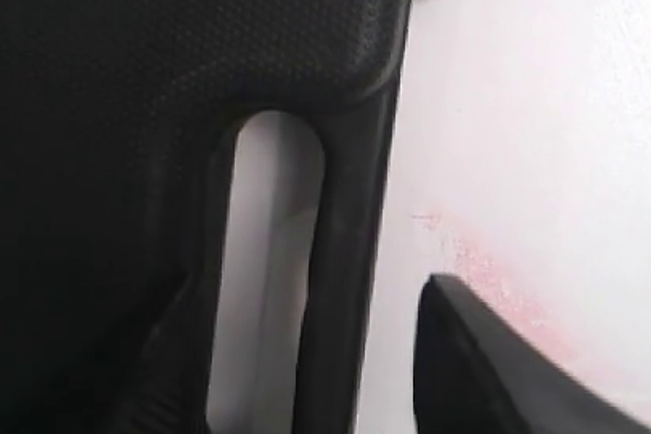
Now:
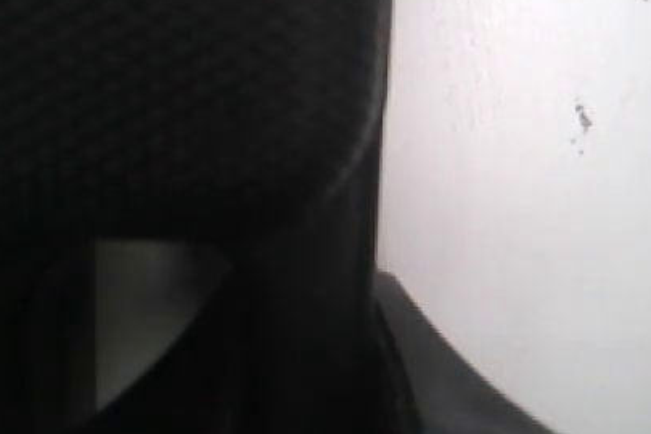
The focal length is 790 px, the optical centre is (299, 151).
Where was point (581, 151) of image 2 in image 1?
out of view
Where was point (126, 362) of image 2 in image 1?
out of view
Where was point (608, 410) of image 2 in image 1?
out of view
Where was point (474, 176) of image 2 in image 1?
out of view
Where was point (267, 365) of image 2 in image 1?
on the gripper
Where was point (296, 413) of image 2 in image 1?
on the gripper
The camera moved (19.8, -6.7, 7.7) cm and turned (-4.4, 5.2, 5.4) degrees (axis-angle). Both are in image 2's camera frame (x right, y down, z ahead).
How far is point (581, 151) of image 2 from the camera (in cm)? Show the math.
In image 1: out of view, so can't triangulate
Depth ~ 11.9 cm
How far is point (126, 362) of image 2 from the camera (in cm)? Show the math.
In image 1: out of view, so can't triangulate
Depth ~ 12.4 cm
